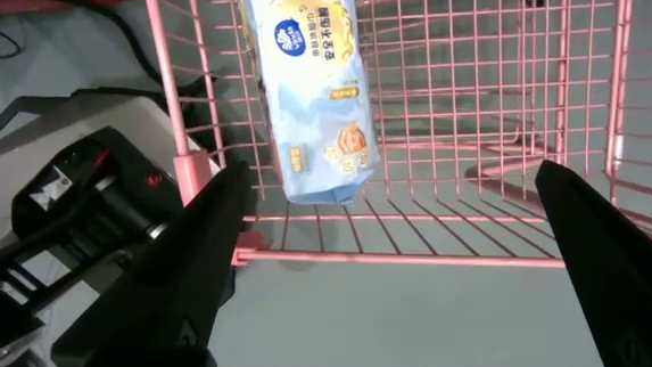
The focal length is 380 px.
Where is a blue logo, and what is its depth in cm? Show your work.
Pixel: (289, 37)
Edge pixels: (282, 21), (298, 56)
Apparent span = sqrt((298 - 282)^2 + (56 - 21)^2) = 38 px
Real span: about 2.5 cm
Depth = focal length * real span / apparent span = 380 * 2.5 / 38 = 25.0 cm
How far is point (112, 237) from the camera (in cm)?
82.1
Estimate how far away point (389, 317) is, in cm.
111.0
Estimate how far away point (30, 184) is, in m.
0.785
